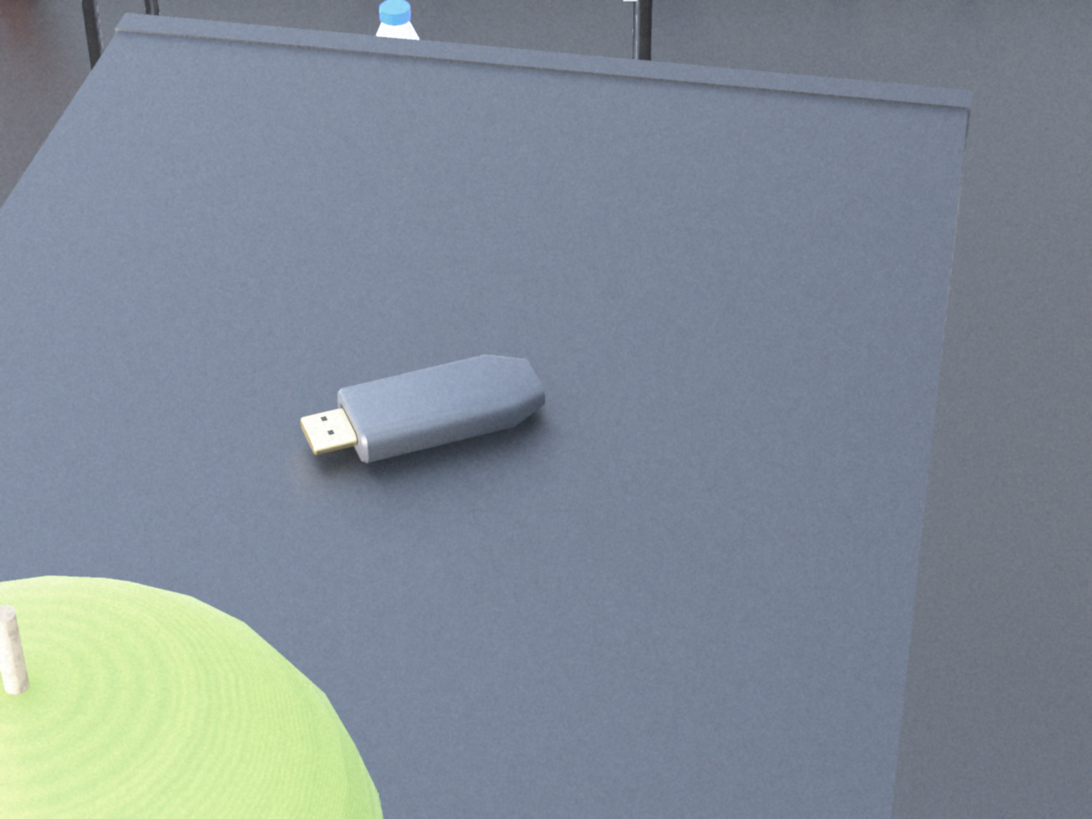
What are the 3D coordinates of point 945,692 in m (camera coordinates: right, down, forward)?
(0.366, 0.259, 2.214)

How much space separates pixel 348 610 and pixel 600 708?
4.2cm

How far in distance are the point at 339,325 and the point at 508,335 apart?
1.12 inches

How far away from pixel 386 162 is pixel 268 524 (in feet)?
0.333

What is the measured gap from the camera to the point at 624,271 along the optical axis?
1.371 ft

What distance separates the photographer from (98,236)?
427 millimetres

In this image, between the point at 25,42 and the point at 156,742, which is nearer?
the point at 156,742

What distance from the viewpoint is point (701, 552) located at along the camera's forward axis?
1.185ft

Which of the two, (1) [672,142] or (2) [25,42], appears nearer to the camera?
(1) [672,142]

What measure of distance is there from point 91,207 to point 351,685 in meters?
0.133

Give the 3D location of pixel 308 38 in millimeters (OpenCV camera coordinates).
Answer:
(-47, -74, 480)

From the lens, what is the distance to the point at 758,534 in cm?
36.4

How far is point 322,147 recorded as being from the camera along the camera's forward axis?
1.475ft

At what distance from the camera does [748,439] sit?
0.382 m

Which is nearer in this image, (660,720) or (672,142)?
(660,720)

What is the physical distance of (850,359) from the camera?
1.305 feet

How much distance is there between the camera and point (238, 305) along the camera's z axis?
41.1cm

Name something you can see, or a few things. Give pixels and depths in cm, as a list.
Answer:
- plug (428, 408): 37.8 cm
